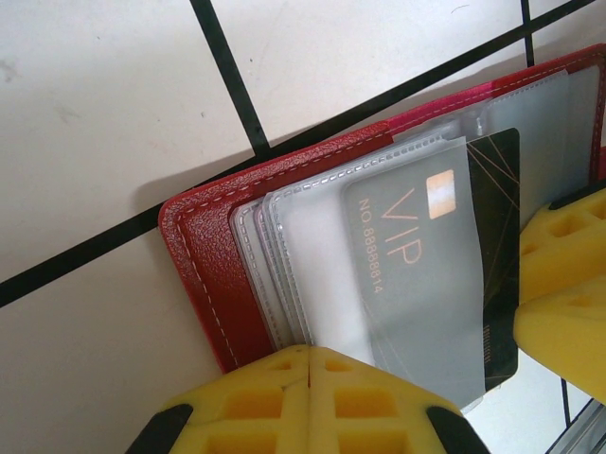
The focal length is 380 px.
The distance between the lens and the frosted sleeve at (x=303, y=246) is 82 mm.
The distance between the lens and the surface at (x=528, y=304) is 102 mm.
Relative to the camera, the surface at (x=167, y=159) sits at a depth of 75 mm.
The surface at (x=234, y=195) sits 77 mm from the camera.
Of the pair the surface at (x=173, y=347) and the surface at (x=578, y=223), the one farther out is the surface at (x=578, y=223).
